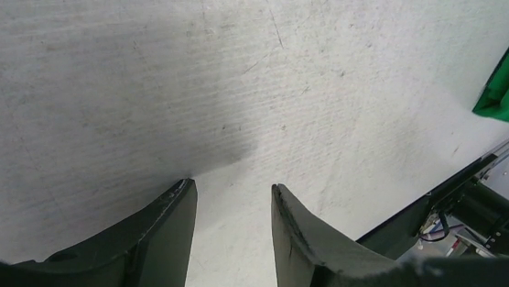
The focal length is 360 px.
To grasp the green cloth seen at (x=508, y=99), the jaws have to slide right.
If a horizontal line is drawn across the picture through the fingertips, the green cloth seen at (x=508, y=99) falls above it.
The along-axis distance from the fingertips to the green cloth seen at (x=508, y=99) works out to 17 cm.
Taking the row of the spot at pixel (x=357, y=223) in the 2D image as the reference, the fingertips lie above it.
